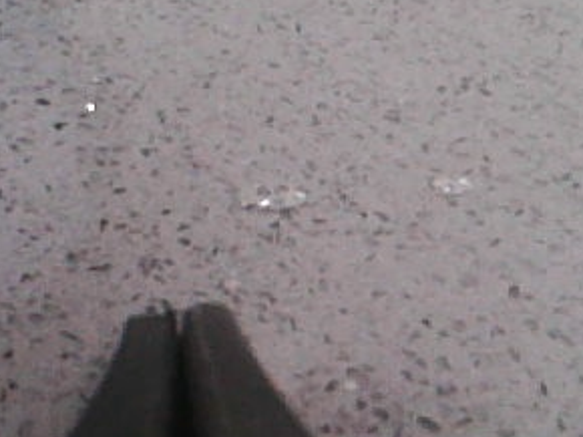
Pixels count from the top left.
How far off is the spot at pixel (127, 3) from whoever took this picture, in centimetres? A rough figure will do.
23 cm
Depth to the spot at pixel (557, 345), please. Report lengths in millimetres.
177 mm
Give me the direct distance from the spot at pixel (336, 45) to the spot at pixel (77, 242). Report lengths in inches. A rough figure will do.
4 in
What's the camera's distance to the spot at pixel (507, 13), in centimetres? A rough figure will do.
26 cm
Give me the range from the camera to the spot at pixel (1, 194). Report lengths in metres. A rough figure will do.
0.18 m
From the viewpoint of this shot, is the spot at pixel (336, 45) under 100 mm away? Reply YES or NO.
NO
